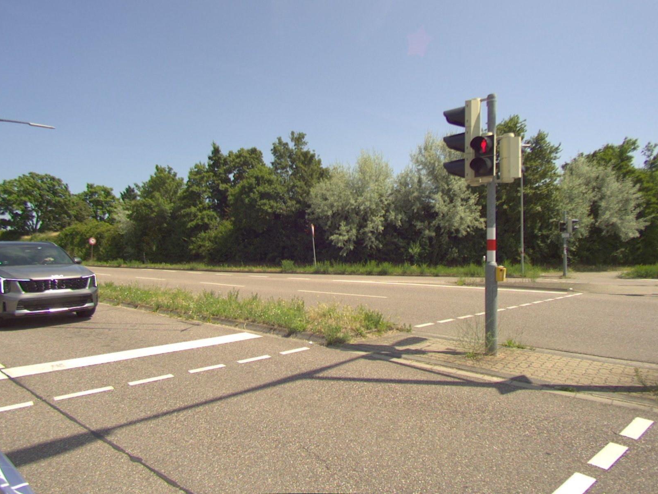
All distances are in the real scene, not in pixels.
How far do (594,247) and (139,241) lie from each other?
36903mm

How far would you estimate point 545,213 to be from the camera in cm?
2722

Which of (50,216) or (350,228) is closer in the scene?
(350,228)

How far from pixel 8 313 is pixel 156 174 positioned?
98.6 feet

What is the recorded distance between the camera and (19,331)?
724 cm

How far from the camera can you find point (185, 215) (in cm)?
3459

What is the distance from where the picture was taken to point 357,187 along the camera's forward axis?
89.3 ft

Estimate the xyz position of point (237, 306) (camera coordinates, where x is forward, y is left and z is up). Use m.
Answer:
(8.69, 1.95, -1.22)

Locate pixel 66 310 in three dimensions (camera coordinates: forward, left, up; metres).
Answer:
(8.00, 5.26, -1.24)

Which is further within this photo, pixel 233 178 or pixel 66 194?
pixel 66 194

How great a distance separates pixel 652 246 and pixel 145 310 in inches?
1305

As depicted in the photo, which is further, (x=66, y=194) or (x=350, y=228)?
(x=66, y=194)

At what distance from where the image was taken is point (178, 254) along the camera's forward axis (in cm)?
3516

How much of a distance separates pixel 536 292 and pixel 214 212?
1096 inches

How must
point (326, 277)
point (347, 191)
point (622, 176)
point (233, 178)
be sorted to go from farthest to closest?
1. point (233, 178)
2. point (622, 176)
3. point (347, 191)
4. point (326, 277)

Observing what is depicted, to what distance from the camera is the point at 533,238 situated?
27738 millimetres

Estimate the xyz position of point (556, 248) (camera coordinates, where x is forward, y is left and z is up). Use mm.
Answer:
(26894, -14498, -109)

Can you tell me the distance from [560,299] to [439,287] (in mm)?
4144

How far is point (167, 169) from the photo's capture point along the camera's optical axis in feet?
122

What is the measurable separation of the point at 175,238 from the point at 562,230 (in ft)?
95.9

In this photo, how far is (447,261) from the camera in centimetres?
2663

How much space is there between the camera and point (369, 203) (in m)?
26.8

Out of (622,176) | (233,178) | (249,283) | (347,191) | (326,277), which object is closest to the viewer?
(249,283)
